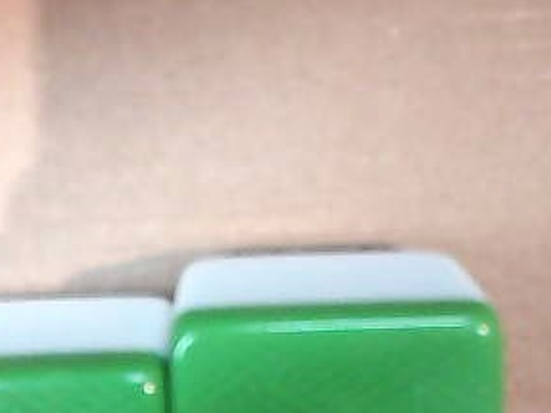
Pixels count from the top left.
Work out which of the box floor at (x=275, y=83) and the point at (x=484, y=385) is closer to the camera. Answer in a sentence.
Looking at the box floor at (x=275, y=83) and the point at (x=484, y=385), what sits nearer the lens is the point at (x=484, y=385).
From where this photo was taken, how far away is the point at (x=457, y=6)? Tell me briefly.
The depth of the point at (x=457, y=6) is 4.1 in.
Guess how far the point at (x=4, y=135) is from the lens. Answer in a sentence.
From where the picture was taken, the point at (x=4, y=135) is about 4.0 in away.
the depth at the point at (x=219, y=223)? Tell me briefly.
The depth of the point at (x=219, y=223) is 4.2 in.
